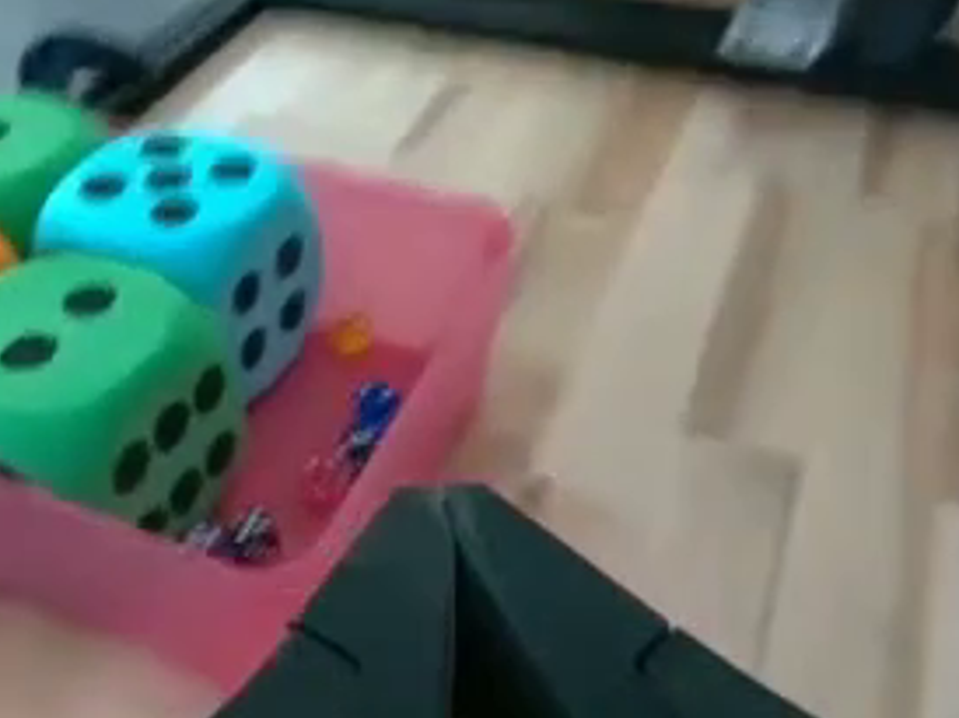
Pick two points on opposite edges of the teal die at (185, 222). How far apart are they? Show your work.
True span: about 10.0 cm
Endpoints: (90, 155), (312, 313)
Span in pixels = sqrt((312 - 90)^2 + (313 - 155)^2) = 272 px
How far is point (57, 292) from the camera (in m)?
0.353
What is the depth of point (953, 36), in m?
0.606
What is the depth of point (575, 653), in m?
0.071
